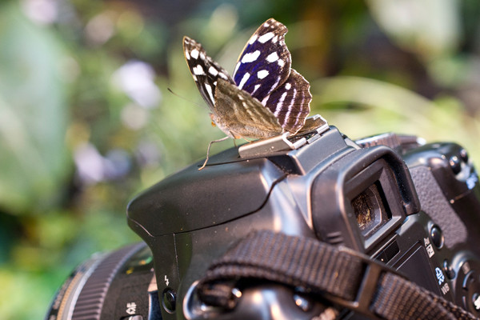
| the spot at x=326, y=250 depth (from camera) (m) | 0.188 |
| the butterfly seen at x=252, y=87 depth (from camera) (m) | 0.231 |
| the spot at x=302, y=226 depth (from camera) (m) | 0.197 |
